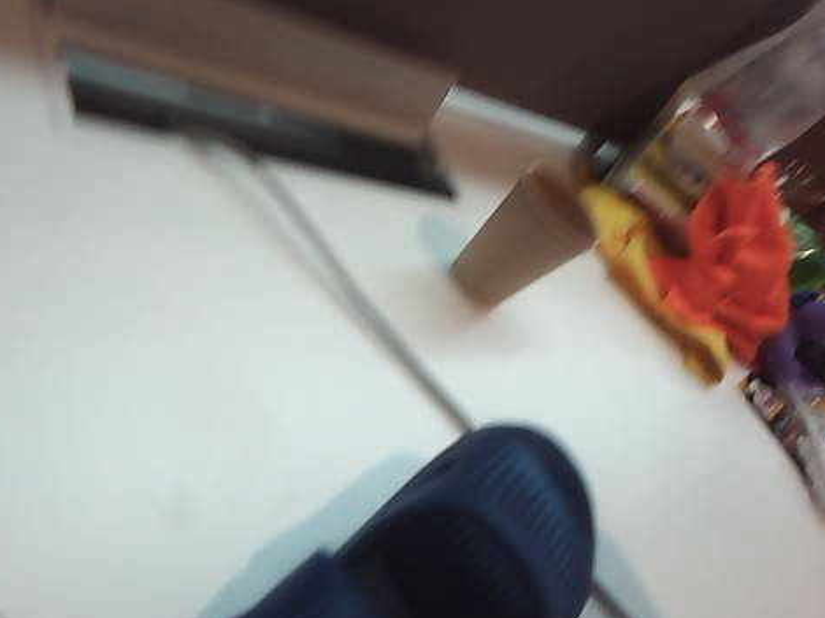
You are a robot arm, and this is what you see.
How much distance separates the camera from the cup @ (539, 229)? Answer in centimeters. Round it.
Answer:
around 60 cm
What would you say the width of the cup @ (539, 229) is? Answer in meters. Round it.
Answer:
around 0.06 m
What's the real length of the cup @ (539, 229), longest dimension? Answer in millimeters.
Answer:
around 115 mm
